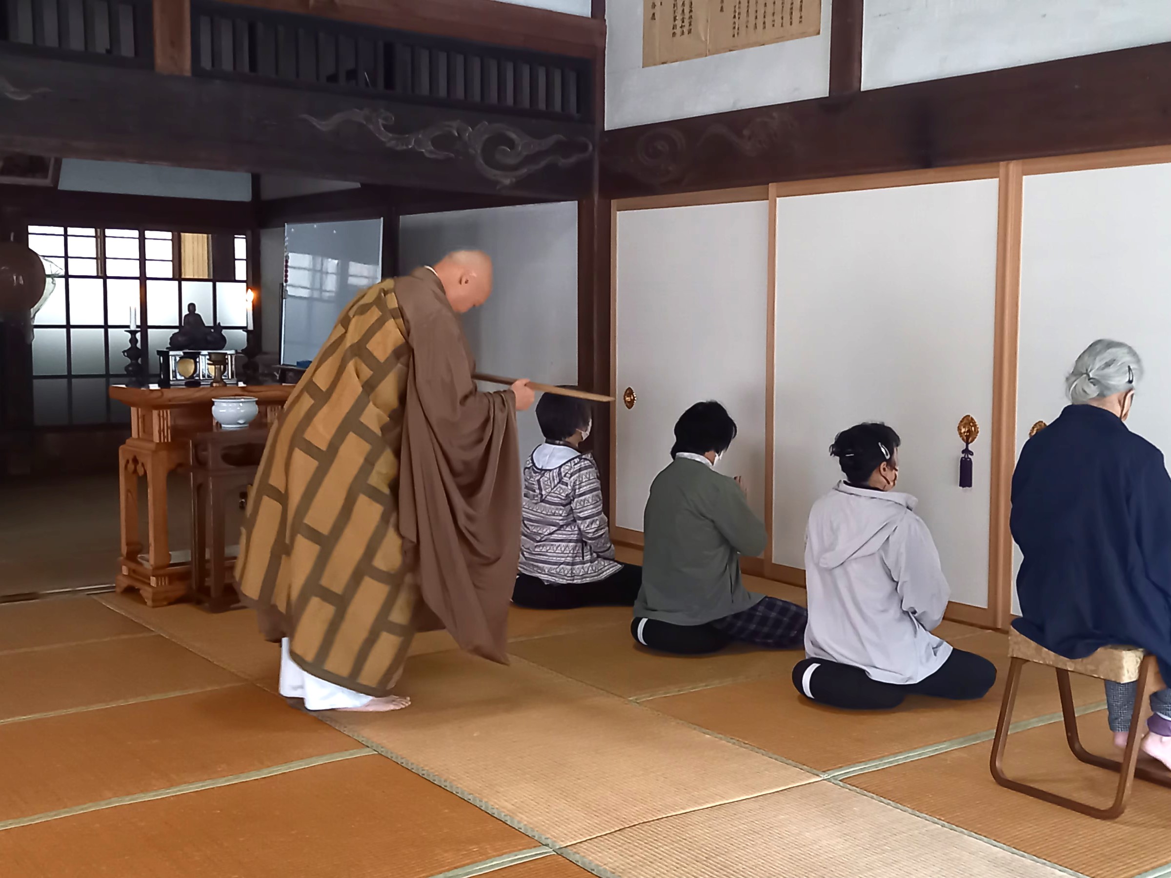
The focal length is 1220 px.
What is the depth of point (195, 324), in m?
6.082
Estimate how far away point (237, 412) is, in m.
4.613
